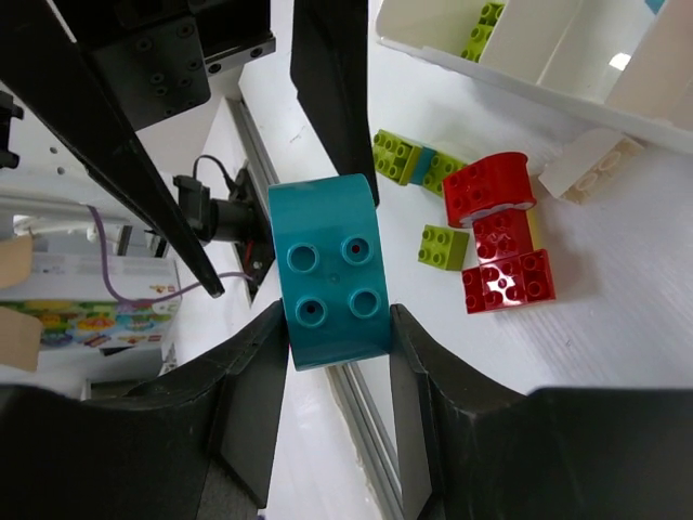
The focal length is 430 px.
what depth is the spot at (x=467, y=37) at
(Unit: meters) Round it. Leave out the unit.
0.33
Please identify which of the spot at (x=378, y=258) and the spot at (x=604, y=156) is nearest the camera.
spot at (x=378, y=258)
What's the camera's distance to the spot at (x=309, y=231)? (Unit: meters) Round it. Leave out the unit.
0.13
